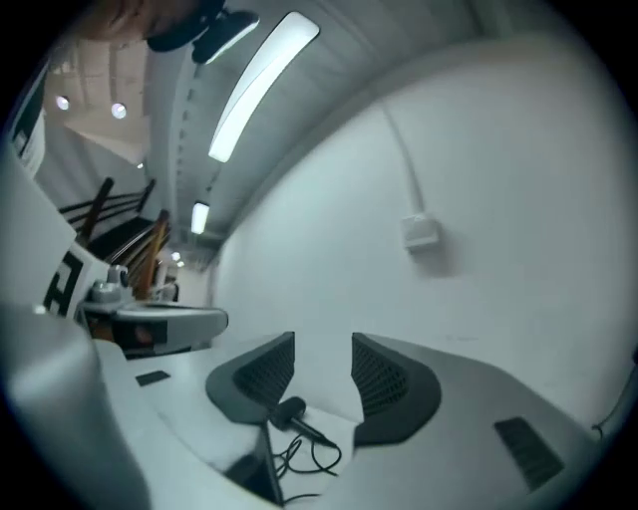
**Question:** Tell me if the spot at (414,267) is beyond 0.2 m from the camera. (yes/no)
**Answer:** Yes

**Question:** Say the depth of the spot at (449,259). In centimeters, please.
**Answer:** 29.6 cm

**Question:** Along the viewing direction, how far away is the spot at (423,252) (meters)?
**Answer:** 0.345 m

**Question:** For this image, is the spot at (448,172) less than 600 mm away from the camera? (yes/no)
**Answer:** Yes

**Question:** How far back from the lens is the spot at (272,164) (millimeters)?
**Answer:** 1497 mm

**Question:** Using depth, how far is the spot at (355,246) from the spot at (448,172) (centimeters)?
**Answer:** 36.8 cm

